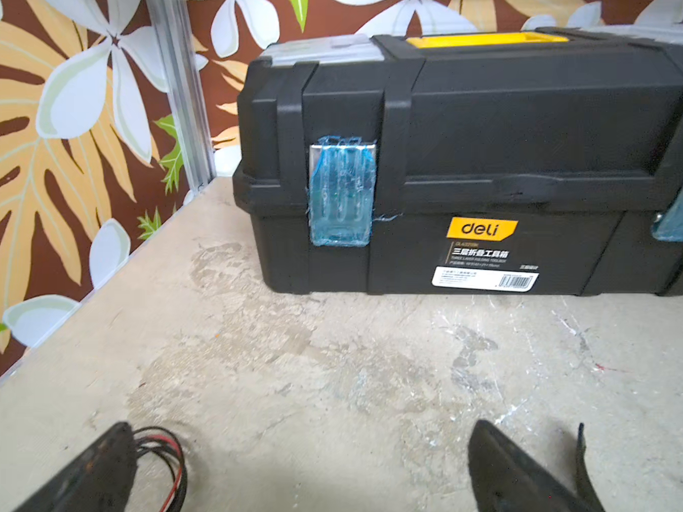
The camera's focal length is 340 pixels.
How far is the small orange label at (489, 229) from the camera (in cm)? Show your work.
True size ~ 5.0 cm
Opposite edges: (449, 226), (514, 231)
Size in the image = sqrt((514 - 449)**2 + (231 - 226)**2) = 65 px
Depth = focal length * true size / size in the image = 340 * 5.0 / 65 = 26.2 cm
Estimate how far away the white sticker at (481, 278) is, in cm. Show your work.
True size ~ 8.6 cm
Opposite edges: (433, 276), (533, 282)
Size in the image = sqrt((533 - 433)**2 + (282 - 276)**2) = 100 px
Depth = focal length * true size / size in the image = 340 * 8.6 / 100 = 29.2 cm
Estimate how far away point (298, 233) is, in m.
0.275
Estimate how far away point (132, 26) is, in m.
0.427
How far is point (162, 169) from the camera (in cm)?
50.5
